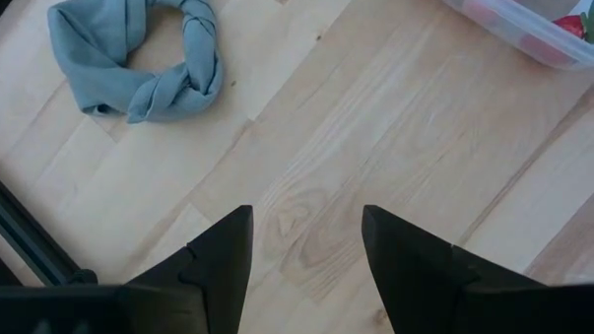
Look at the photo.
**What's the offset between my fingertips and the knotted grey cloth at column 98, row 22, per axis of my own frame? Round it.**
18 centimeters left, 8 centimeters up and 22 centimeters forward to get there.

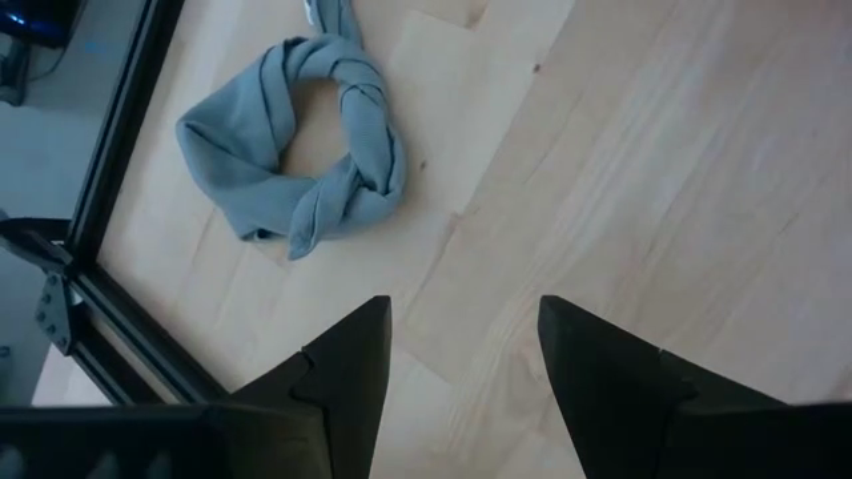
**What's the offset between my fingertips and the grey cloth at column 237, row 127, per axis of my own frame? Round it.**
14 centimeters left, 3 centimeters up and 20 centimeters forward to get there.

